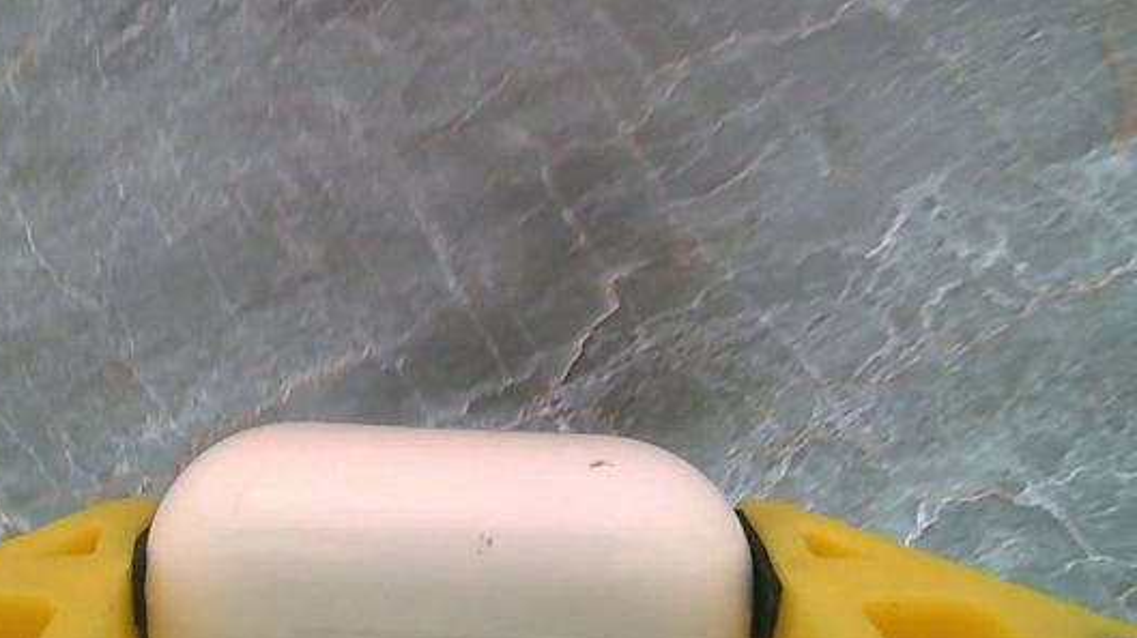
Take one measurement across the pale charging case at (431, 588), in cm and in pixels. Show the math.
True size ≈ 5.6 cm
Edges: (147, 588), (751, 588)
Apparent size = 751 - 147 = 604 px
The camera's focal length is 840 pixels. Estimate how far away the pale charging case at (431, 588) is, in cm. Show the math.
Distance from the camera = focal length * true size / apparent size = 840 * 5.6 / 604 = 7.8 cm
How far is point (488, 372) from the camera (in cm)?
13.8
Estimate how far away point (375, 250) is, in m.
0.14
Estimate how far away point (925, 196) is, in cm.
12.6
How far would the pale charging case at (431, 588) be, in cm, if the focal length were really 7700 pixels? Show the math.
Distance from the camera = focal length * true size / apparent size = 7700 * 5.6 / 604 = 71.4 cm
